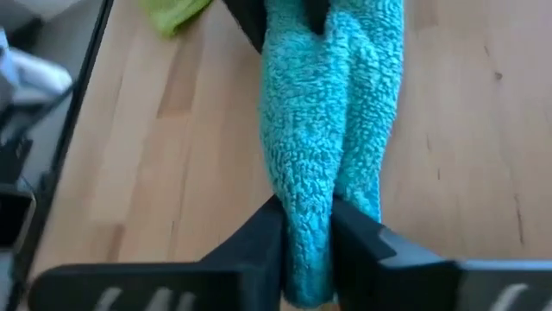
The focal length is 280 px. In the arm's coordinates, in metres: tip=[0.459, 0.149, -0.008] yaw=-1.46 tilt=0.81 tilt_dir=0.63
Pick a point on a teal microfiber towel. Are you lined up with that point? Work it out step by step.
Teal microfiber towel: pixel (332, 72)
Going straight down, the gripper lands at: (305, 204)
Error right in the image: about 0.021 m
Error up in the image: about 0.040 m
Image right, in the arm's axes = (cos(yaw), sin(yaw)) = (cos(-1.46), sin(-1.46)) = (0.111, -0.994)
Image up, in the arm's axes = (-sin(yaw), cos(yaw)) = (0.994, 0.111)
Move = error right * image right + error up * image up = 0.021 * (0.111, -0.994) + 0.040 * (0.994, 0.111) = (0.042, -0.016) m
New position = tip + move = (0.459, 0.149) + (0.042, -0.016) = (0.501, 0.133) m
Distance to move = sqrt(0.042^2 + (-0.016)^2) = 0.045 m
Lined up (within 0.02 m)? 0.045 >= 0.02, so no
